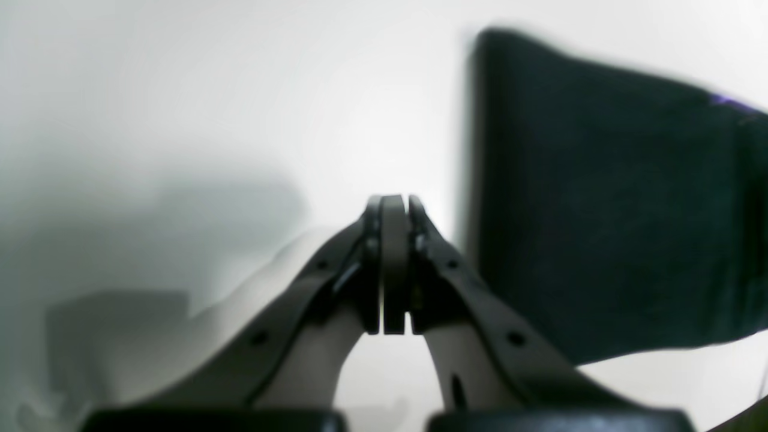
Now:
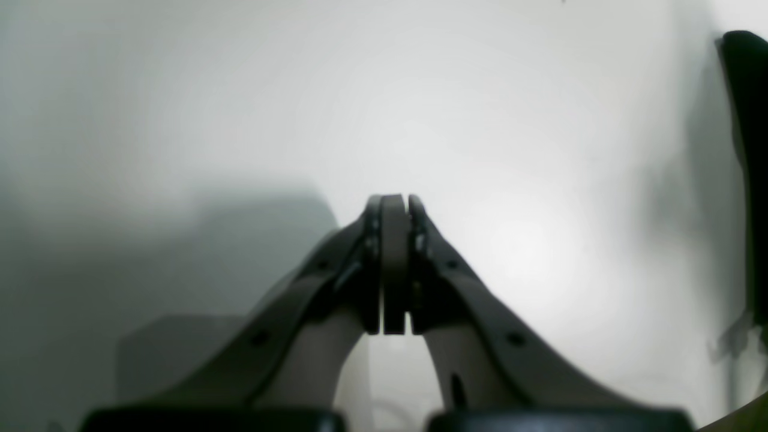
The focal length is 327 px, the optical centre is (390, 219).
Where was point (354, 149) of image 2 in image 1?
[312, 190]
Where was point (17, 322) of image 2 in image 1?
out of view
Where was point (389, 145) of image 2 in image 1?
[347, 189]
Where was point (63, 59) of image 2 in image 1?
[0, 70]
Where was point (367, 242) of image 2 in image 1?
on the gripper
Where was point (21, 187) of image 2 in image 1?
out of view
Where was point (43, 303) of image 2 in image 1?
out of view
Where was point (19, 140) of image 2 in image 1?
out of view
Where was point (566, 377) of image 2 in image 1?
on the gripper
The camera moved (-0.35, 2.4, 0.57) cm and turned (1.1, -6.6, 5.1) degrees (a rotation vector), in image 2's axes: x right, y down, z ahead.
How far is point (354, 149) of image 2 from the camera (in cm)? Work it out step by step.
Same point in image 1: (312, 190)
Lens distortion: small
Without the rotation = (312, 190) rotated by (-1.1, 6.6, -5.1) degrees = (349, 202)
Parallax in y = 202 − 149 = 53 px
Pixels from centre = 202 − 219 = -17 px
Depth = (focal length × move down − pixels from centre × move ahead) / parallax = (327 × 2.4 − (-17) × 0.57) / 53 = (784.8 − (-9.69)) / 53 = 794.49 / 53 = 15.0 cm
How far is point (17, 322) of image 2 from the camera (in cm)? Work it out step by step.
Same point in image 1: out of view, so can't triangulate
Estimated depth ≈ 12.8 cm
